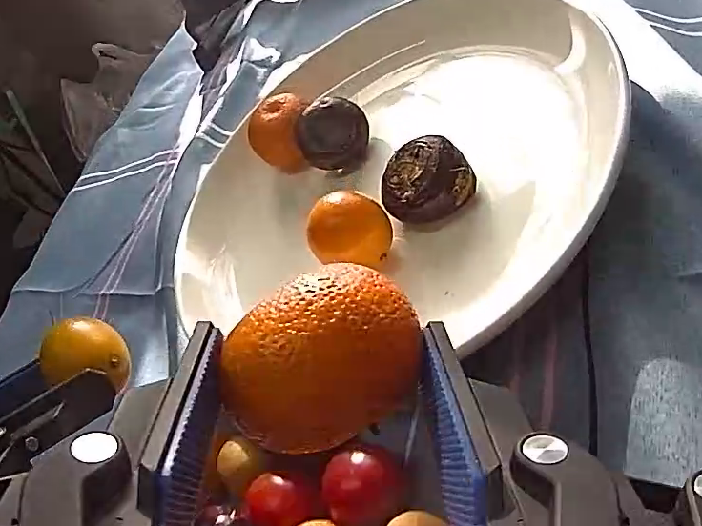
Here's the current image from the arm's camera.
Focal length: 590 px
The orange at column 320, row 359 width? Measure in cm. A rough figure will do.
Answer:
Just about 4 centimetres.
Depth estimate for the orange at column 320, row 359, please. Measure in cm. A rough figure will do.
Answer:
Maybe 11 centimetres.
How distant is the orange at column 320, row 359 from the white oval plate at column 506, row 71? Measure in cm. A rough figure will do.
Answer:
Around 23 centimetres, point to point.
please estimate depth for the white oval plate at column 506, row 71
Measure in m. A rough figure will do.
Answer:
Roughly 0.30 metres from the viewpoint.
